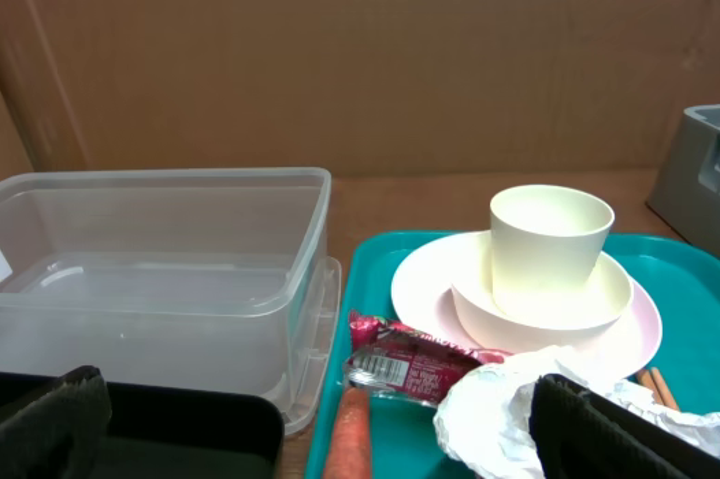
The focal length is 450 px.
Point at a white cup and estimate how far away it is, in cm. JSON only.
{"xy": [549, 219], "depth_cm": 31.6}
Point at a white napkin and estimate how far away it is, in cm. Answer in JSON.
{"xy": [482, 415], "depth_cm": 19.8}
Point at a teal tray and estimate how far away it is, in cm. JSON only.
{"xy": [708, 303], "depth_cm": 33.7}
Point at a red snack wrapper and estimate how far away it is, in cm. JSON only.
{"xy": [404, 364], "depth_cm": 25.5}
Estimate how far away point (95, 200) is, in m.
0.407
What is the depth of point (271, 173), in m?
0.370
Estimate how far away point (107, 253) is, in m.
0.440
